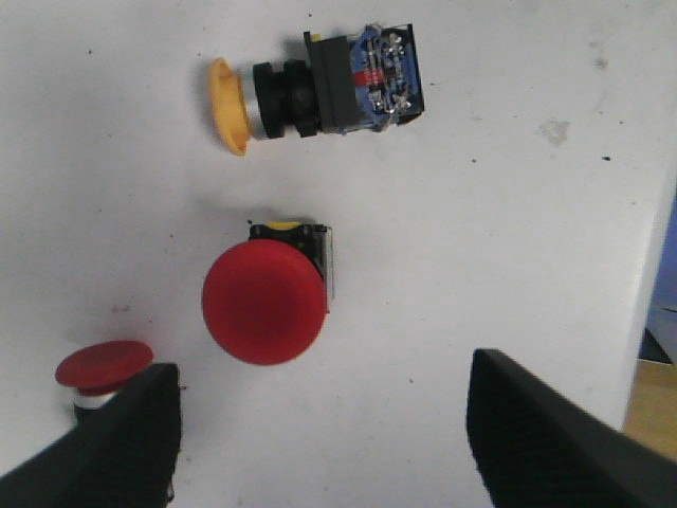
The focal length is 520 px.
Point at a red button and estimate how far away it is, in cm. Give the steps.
Position in the image: (264, 293)
Edges: (208, 274), (319, 329)
Apparent size = √((319 - 208)² + (329 - 274)²) = 124 px
Actual size ≈ 3.7 cm
Depth = focal length · actual size / apparent size = 520 · 3.7 / 124 = 15.5 cm
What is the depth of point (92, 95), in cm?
22.7
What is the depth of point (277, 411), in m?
0.235
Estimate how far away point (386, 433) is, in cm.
23.3
